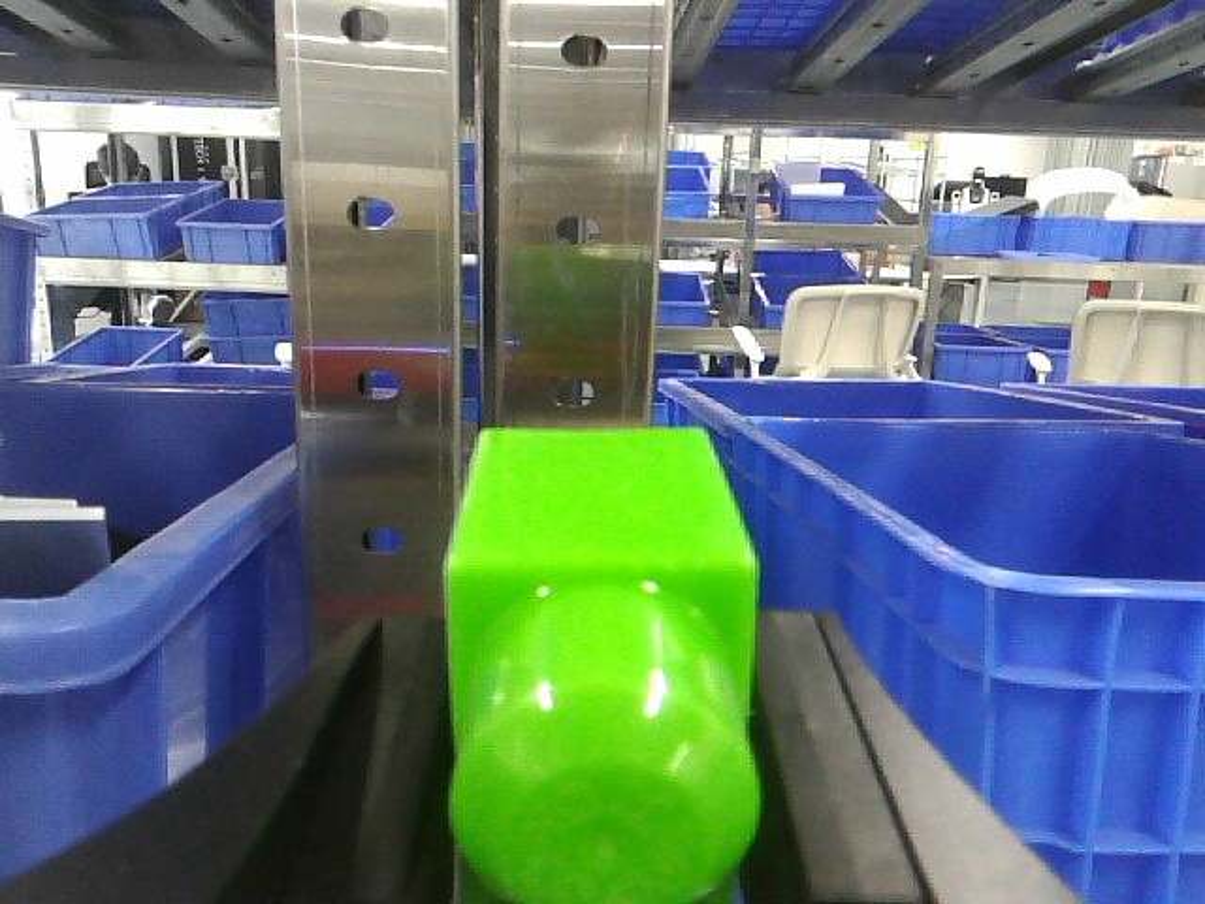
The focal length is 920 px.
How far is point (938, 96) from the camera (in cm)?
101.1
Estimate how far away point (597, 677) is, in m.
0.082
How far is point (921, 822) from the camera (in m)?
0.075
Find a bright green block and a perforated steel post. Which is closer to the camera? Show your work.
Bright green block: pixel (603, 567), depth ≈ 9.1 cm
Perforated steel post: pixel (424, 283), depth ≈ 25.2 cm
Compare the depths: 9.1 < 25.2
Closer to the camera: bright green block
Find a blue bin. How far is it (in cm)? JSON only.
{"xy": [980, 567], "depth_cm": 27.0}
